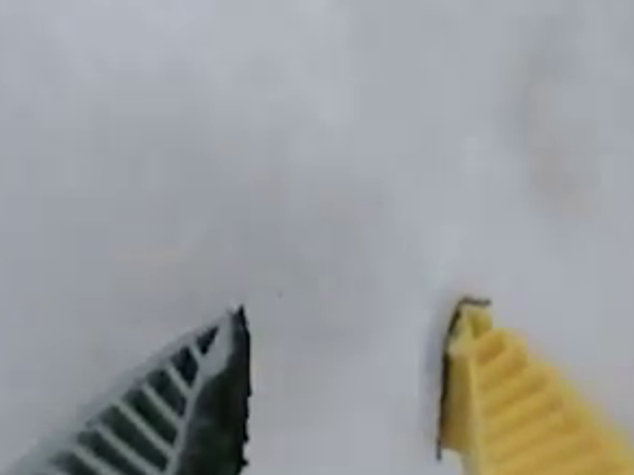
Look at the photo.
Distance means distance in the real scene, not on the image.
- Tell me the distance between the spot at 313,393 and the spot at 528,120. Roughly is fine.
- Approx. 0.05 m
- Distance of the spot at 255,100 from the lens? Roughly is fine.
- Approx. 0.14 m
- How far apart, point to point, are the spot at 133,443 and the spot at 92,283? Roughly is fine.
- Approx. 0.04 m
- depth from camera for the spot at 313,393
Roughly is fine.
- Approx. 0.15 m
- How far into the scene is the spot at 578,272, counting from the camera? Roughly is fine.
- Approx. 0.14 m
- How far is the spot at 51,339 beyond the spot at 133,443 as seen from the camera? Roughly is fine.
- Approx. 0.03 m
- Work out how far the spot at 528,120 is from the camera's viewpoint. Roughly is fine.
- Approx. 0.14 m
